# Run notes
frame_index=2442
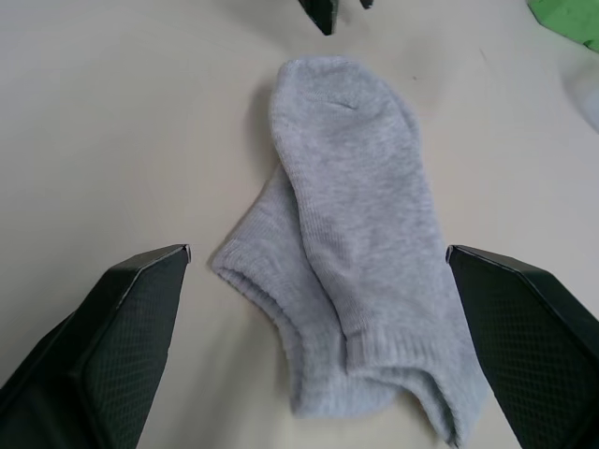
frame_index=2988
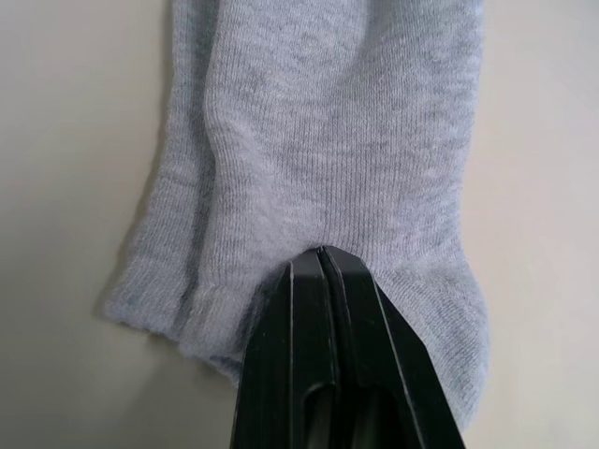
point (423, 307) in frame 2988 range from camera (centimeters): 9.9
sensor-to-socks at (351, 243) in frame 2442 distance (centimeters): 15.9
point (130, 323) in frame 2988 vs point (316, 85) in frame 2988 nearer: point (130, 323) in frame 2988
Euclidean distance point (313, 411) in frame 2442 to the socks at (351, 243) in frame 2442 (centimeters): 6.7
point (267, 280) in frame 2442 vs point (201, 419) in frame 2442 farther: point (267, 280) in frame 2442
